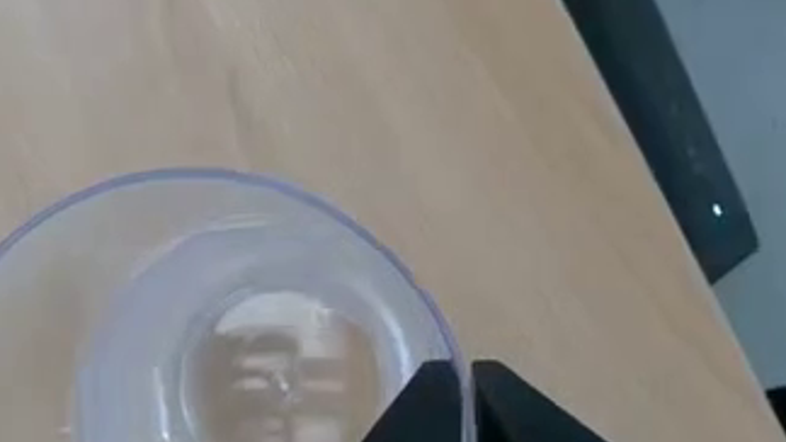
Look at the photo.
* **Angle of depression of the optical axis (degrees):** 86°
